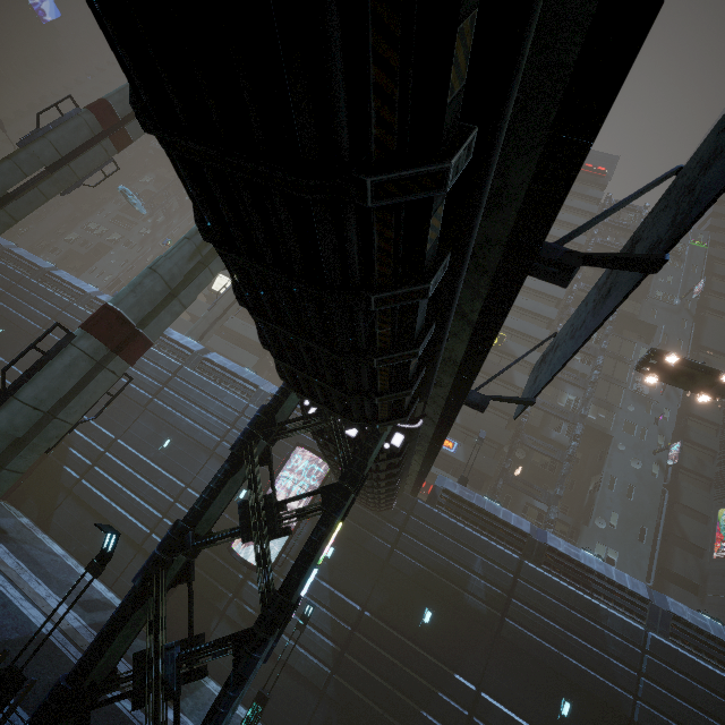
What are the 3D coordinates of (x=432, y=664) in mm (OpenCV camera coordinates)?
(3228, 13989, 16797)

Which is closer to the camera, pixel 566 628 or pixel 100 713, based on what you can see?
pixel 100 713

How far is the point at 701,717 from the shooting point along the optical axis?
15.5 meters

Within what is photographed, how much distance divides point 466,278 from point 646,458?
37.9m

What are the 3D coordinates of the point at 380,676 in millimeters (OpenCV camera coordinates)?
(816, 14607, 16844)

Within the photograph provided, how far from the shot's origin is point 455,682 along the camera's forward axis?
1645 cm

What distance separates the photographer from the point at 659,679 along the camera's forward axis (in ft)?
53.1

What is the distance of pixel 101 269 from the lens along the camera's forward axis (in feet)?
165

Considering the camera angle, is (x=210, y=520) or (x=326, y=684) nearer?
(x=210, y=520)

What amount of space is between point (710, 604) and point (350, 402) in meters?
38.7

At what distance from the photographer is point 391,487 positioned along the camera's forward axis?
13.8m

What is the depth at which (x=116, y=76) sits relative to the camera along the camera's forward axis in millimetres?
78875

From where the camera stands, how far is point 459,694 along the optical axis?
1623 centimetres

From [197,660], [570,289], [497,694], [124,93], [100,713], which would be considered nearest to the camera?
[197,660]

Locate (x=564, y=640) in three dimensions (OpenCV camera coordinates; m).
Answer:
(9.47, 13.03, 16.98)

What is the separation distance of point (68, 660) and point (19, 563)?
21.2 feet

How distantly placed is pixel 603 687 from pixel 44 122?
10927 centimetres

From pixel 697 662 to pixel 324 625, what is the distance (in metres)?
17.1

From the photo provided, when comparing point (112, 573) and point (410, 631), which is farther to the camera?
point (112, 573)

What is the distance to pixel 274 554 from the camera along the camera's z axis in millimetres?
19328

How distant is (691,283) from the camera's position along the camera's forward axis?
139 ft

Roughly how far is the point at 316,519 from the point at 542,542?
12316mm

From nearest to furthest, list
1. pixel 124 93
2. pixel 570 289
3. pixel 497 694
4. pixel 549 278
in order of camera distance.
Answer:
pixel 549 278 → pixel 497 694 → pixel 124 93 → pixel 570 289
